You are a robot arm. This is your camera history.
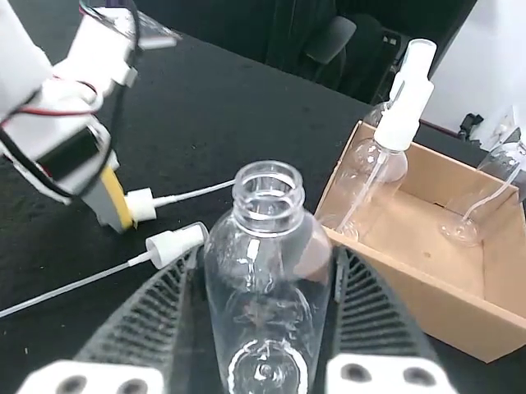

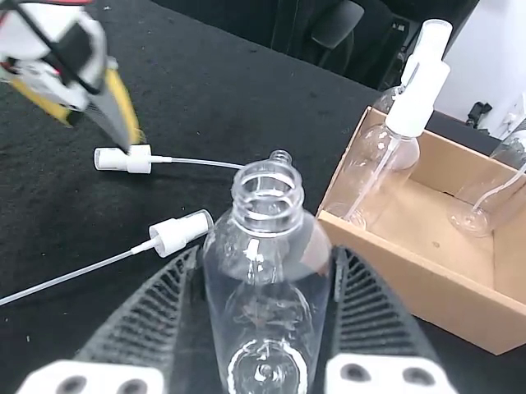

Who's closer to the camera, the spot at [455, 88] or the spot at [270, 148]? The spot at [270, 148].
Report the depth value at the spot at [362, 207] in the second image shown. 29cm.
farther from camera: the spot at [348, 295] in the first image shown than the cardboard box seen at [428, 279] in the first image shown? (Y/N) N.
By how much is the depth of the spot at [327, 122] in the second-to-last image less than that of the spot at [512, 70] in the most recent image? 111cm.
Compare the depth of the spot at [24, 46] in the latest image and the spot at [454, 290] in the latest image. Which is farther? The spot at [454, 290] in the latest image.
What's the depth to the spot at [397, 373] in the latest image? 7cm.
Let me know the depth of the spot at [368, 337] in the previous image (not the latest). 9cm.
